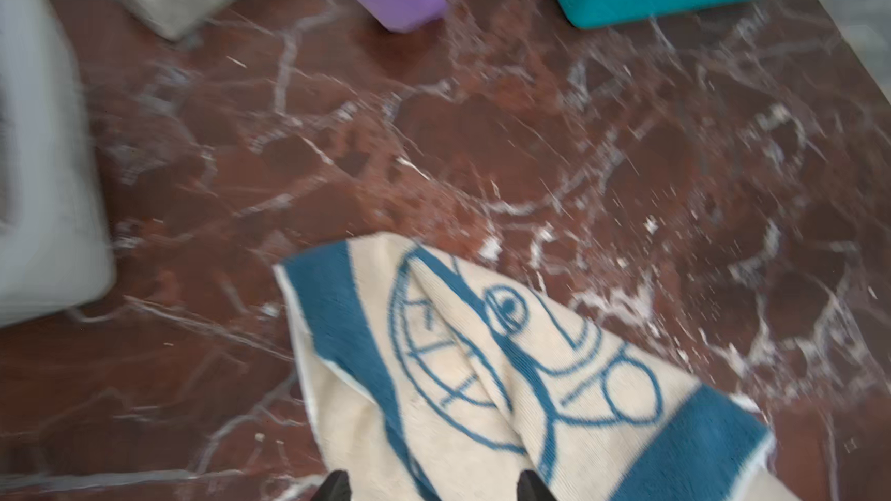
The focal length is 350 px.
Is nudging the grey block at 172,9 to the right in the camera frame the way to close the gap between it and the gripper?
yes
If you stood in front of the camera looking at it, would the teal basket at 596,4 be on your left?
yes
